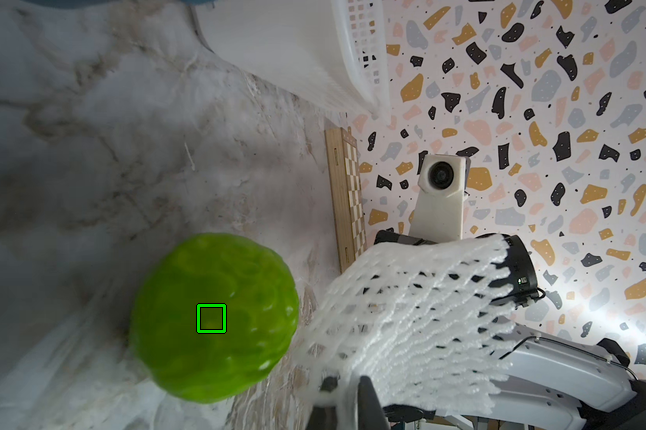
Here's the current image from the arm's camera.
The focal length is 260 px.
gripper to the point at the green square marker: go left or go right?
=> left
